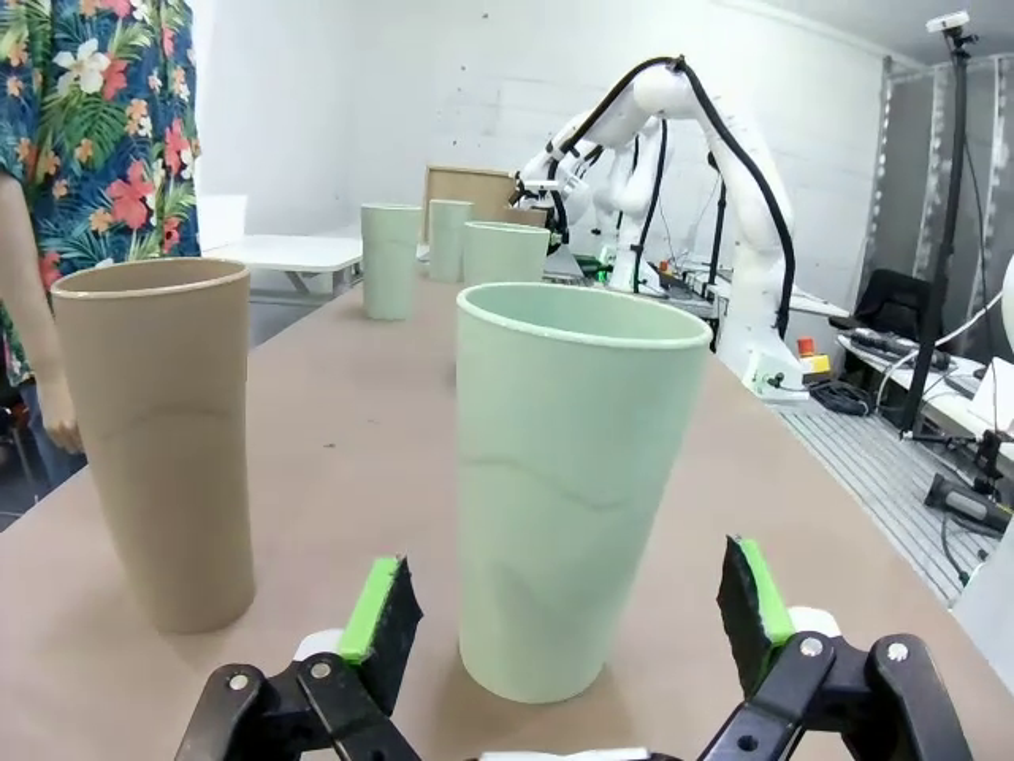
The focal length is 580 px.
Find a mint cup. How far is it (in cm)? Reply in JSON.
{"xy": [579, 484], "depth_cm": 17.7}
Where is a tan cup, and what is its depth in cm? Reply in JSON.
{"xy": [154, 436], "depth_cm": 18.6}
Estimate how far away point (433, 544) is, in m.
0.328
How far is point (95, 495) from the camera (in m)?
0.314
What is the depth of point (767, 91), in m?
3.212
